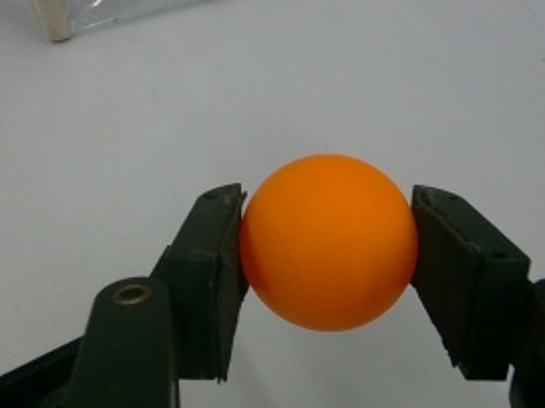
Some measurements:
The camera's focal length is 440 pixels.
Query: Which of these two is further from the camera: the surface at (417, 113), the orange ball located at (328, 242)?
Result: The surface at (417, 113), I'd say.
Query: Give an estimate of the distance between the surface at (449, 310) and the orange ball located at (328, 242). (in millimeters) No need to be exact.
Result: Estimated: 24 mm.
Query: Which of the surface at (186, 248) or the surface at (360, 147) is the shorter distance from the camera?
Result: Closer: the surface at (186, 248)
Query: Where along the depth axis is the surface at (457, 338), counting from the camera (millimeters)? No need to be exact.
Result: The depth is 72 mm.
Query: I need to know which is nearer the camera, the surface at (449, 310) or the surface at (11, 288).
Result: It looks like the surface at (449, 310) is nearer.
